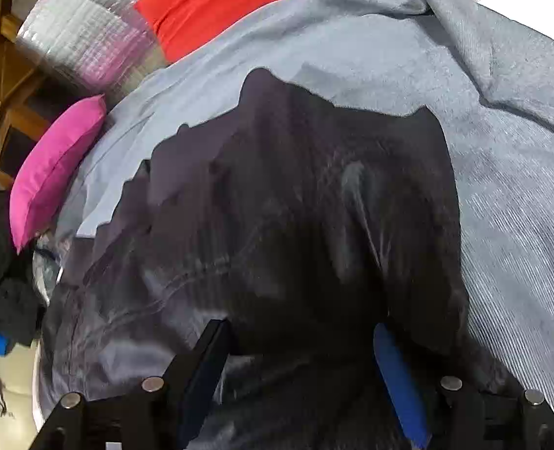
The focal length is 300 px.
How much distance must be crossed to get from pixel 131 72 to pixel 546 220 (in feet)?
3.781

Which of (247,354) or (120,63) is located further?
(120,63)

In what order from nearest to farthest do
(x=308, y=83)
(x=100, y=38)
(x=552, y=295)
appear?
(x=552, y=295) < (x=308, y=83) < (x=100, y=38)

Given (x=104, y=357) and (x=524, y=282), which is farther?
(x=104, y=357)

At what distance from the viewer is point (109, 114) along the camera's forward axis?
59.7 centimetres

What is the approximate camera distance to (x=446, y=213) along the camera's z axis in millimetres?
111

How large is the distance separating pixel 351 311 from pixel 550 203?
12.0 centimetres

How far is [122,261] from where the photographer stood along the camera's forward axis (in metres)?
0.189

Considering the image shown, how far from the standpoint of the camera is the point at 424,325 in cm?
9.6

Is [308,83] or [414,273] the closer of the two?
[414,273]

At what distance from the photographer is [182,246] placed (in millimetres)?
158

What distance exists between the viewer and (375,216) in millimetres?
111

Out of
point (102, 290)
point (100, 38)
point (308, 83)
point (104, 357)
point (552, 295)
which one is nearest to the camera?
point (552, 295)

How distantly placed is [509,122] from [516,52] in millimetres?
66

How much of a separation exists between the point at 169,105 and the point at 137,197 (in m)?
0.284

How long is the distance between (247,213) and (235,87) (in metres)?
0.276

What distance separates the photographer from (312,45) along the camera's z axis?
296mm

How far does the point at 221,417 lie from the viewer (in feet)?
0.352

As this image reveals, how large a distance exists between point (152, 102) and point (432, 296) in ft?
2.021

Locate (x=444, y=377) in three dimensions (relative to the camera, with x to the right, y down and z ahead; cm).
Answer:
(4.9, 4.5, 7.0)

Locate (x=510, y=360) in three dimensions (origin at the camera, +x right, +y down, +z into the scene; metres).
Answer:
(0.100, 0.057, 0.090)

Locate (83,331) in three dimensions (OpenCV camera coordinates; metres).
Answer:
(-0.151, 0.078, 0.186)

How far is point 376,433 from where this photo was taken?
91mm
